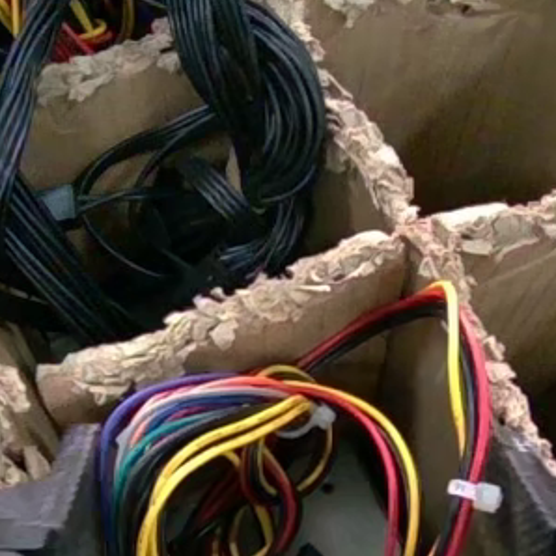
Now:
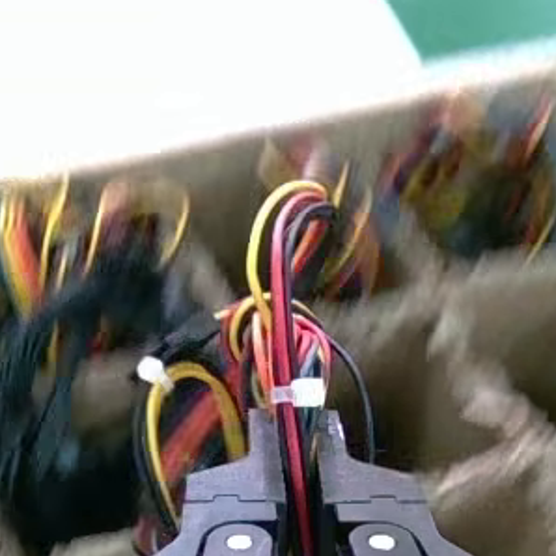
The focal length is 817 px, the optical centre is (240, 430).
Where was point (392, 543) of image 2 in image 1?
on the gripper
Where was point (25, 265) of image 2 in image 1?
out of view
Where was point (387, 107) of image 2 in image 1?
out of view
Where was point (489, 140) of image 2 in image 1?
out of view
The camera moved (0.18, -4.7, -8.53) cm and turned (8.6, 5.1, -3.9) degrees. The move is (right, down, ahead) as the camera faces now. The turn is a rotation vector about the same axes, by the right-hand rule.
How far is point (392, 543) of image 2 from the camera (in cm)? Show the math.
In image 1: it moves with the camera, so can't triangulate
Estimated depth ≈ 11.4 cm
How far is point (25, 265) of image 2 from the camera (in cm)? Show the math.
In image 1: out of view, so can't triangulate
Estimated depth ≈ 27.5 cm
